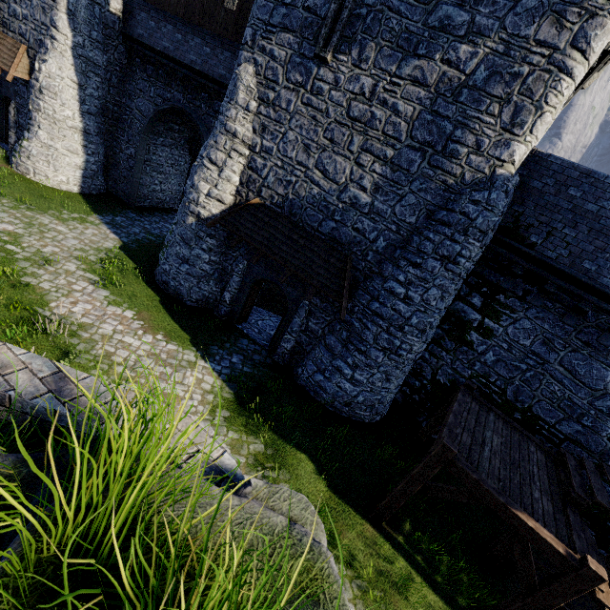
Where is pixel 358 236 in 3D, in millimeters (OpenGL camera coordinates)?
(1814, 2295, -10273)

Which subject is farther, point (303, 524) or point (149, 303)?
point (149, 303)

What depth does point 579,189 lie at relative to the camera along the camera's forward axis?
28.1 feet

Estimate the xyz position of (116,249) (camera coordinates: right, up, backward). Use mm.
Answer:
(-8887, 2632, -14398)

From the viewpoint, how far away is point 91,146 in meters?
17.2

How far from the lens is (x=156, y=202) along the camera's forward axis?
67.9ft

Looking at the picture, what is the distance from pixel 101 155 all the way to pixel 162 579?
896 inches

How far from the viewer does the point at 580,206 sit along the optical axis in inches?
339

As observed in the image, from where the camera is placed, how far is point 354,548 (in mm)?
7379

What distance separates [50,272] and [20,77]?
11.6 m

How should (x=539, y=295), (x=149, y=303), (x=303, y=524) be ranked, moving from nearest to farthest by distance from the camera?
1. (x=303, y=524)
2. (x=539, y=295)
3. (x=149, y=303)

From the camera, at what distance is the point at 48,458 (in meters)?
2.00

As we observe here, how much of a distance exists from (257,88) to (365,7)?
13.1ft

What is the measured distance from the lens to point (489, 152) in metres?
8.23

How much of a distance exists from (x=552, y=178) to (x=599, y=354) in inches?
213

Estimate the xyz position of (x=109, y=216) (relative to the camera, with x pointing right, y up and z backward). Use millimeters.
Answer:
(-10767, 4846, -16766)

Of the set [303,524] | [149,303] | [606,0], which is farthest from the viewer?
[149,303]

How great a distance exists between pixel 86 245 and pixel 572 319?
61.2 ft

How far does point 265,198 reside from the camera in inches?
451

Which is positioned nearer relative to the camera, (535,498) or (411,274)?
(535,498)

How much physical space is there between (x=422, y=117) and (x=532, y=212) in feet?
14.3

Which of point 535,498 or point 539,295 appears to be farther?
point 539,295

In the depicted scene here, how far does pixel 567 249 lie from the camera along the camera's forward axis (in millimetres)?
8883
